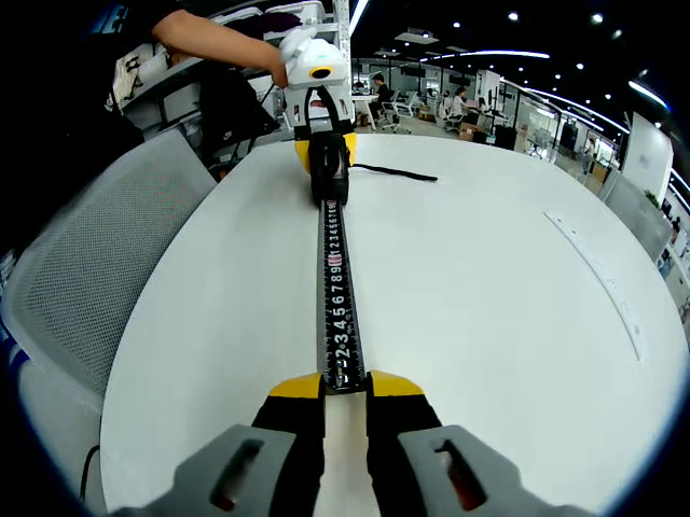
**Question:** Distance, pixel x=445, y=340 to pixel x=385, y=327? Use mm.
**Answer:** 45

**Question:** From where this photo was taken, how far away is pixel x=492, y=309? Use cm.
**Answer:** 16.0

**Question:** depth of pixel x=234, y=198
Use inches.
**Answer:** 12.4

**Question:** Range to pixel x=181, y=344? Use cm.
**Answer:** 14.2

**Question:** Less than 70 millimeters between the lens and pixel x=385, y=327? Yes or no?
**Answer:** No

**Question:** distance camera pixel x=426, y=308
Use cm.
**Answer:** 16.6

